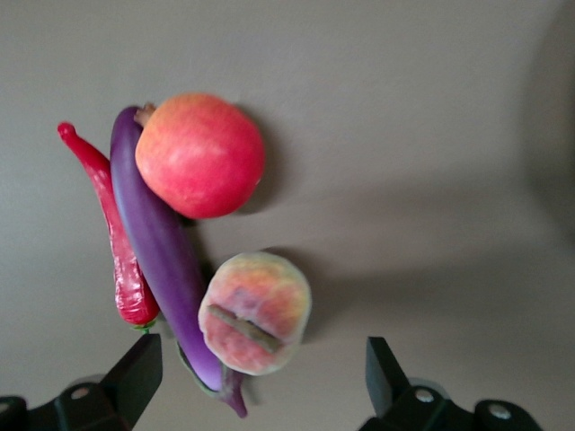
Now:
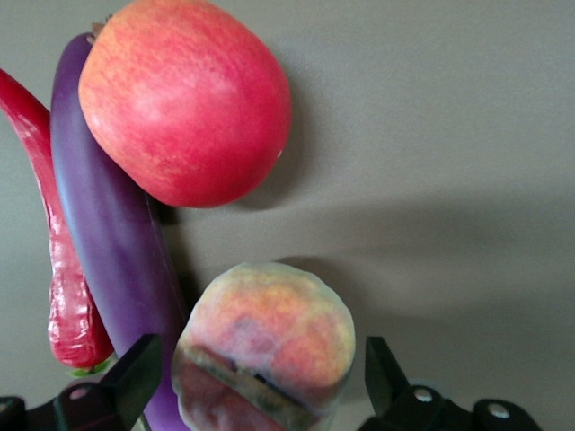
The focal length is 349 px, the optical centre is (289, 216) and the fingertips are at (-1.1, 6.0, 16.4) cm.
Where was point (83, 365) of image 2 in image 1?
[140, 322]
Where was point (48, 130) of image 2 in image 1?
[109, 172]
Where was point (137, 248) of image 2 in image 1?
[171, 244]
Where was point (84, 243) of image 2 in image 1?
[139, 244]
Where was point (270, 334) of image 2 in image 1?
[254, 297]
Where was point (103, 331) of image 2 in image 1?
[153, 299]
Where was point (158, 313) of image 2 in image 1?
[188, 286]
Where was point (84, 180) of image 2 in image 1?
[135, 204]
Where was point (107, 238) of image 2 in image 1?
[152, 239]
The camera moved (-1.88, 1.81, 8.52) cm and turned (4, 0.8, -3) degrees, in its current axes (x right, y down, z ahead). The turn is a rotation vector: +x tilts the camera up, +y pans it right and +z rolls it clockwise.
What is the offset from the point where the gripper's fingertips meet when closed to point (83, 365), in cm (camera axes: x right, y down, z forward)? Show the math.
Same point in image 1: (140, 322)
Lens distortion: small
Without the rotation = (140, 322) rotated by (-4, -0.8, 3) degrees = (124, 342)
Disparity in x = 124 - 83 = 41 px
Pixels from centre = 124 - 289 = -165 px
Depth = (focal length * move right - pixels from centre * move ahead) / disparity = (349 * (-1.88) - (-165) * 8.52) / 41 = (-656.12 - (-1405.8)) / 41 = 749.68 / 41 = 18.3 cm
Right of the camera: about -10.9 cm
Down from the camera: about 8.0 cm
From the fingertips = (right, down, depth) - fingertips = (-10.9, 8.0, 18.3) - (-1.1, 6.0, 16.4) = (-9.8, 2.0, 1.9) cm
If I closed now, would that point be between the fingertips? no
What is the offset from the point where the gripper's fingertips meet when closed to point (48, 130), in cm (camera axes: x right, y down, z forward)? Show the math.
Same point in image 1: (109, 172)
Lens distortion: small
Without the rotation = (109, 172) rotated by (-4, -0.8, 3) degrees = (106, 187)
Disparity in x = 106 - 48 = 58 px
Pixels from centre = 106 - 289 = -183 px
Depth = (focal length * move right - pixels from centre * move ahead) / disparity = (349 * (-1.88) - (-183) * 8.52) / 58 = (-656.12 - (-1559.16)) / 58 = 903.04 / 58 = 15.6 cm
Right of the camera: about -11.0 cm
Down from the camera: about -3.9 cm
From the fingertips = (right, down, depth) - fingertips = (-11.0, -3.9, 15.6) - (-1.1, 6.0, 16.4) = (-9.9, -9.9, -0.8) cm
If I closed now, would that point be between the fingertips? no
